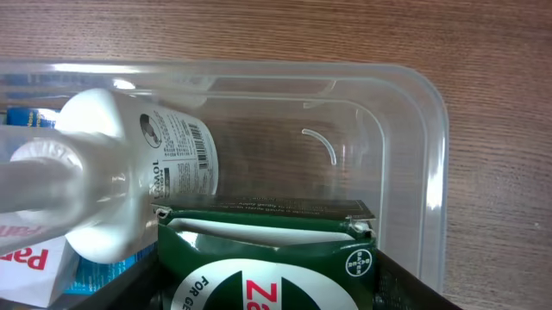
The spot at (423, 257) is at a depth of 185mm.
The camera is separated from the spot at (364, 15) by 183mm.
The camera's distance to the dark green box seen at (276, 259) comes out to 70mm.
